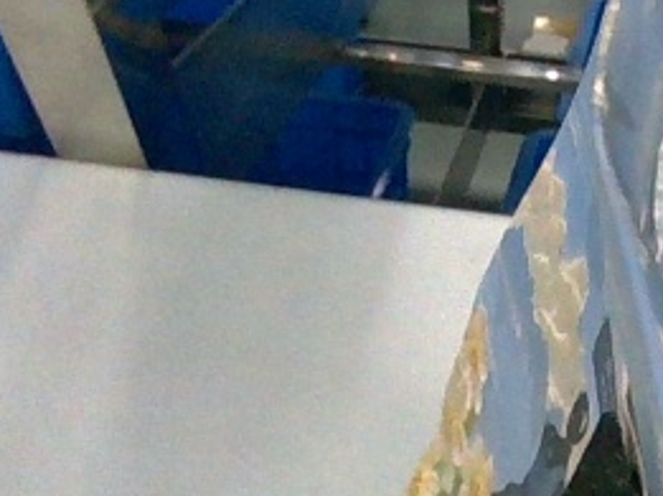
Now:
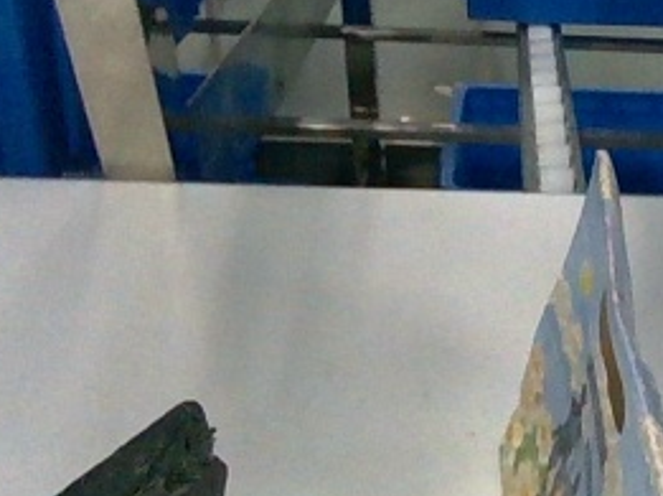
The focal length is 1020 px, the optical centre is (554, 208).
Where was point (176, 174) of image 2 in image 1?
[144, 156]
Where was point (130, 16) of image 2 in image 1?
out of view
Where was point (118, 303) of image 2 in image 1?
[20, 358]
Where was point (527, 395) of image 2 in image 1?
out of view
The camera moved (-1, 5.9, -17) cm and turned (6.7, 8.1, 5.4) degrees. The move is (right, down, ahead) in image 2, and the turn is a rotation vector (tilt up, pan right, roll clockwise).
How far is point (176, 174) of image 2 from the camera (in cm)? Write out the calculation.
Same point in image 1: (144, 156)
Lens distortion: small
Corrected for the turn = (144, 156) rotated by (-6.7, -8.1, -5.4) degrees = (-34, 325)
Disparity in x = -34 - 176 = -210 px
Pixels from centre = -34 - 554 = -588 px
Depth = (focal length · move right - pixels from centre · move ahead) / disparity = (1020 · (-1) - (-588) · (-17)) / (-210) = (-1020 - 9996) / (-210) = -11016 / (-210) = 52.5 cm
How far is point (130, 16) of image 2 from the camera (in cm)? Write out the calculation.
Same point in image 1: out of view, so can't triangulate
Estimated depth ≈ 46.2 cm
